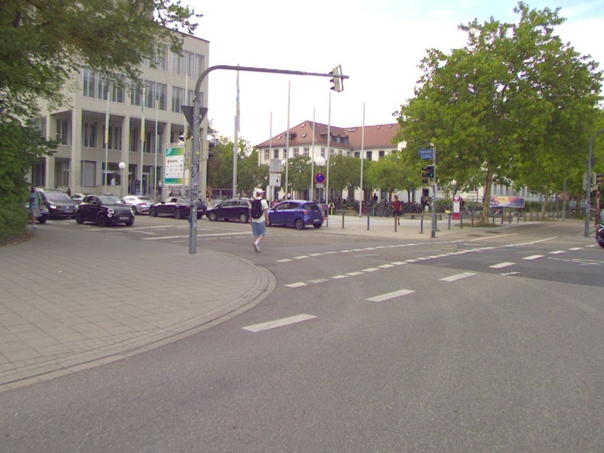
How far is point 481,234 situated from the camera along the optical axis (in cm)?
2430

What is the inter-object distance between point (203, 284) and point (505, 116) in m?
23.0

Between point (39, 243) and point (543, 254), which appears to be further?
point (543, 254)

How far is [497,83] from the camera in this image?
27272 millimetres

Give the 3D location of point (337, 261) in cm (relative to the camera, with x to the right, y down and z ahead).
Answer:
(84, 83, 1270)

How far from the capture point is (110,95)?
1905 inches

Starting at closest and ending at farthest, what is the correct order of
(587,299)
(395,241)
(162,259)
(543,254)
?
(587,299), (162,259), (543,254), (395,241)

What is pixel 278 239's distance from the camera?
18625 millimetres

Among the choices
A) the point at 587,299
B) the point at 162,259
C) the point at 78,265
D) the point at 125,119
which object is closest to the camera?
the point at 587,299

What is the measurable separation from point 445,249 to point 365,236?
5.84 meters

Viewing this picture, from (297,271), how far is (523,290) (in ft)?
14.1

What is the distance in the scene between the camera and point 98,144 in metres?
52.9

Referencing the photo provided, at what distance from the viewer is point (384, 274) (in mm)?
10872

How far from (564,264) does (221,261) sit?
8.39 meters

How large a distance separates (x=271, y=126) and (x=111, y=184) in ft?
58.7

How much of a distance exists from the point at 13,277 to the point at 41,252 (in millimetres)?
3842

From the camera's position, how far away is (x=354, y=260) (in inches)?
508

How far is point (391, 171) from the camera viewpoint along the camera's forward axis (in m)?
47.6

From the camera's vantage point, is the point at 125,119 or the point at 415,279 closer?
the point at 415,279

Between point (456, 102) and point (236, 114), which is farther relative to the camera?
point (236, 114)

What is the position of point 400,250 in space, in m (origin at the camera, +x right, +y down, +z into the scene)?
(2.88, 0.68, 15.50)

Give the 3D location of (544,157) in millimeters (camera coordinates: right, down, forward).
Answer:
(18001, -5060, 39939)

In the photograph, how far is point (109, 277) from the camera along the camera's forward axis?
866cm
